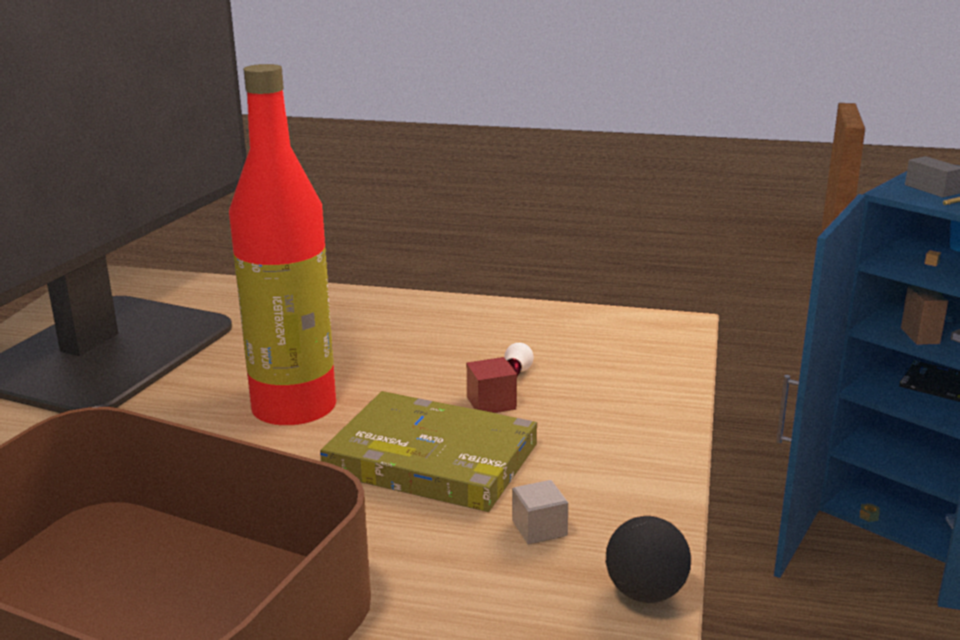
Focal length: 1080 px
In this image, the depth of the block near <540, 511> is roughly 30.3 in.
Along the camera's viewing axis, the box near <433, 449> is 33.7 in out.
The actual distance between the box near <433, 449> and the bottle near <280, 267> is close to 7.6 in.
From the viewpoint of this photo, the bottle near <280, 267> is 34.5 in away.
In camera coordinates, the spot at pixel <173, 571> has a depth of 29.6 in.
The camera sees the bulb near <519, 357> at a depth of 39.5 in.
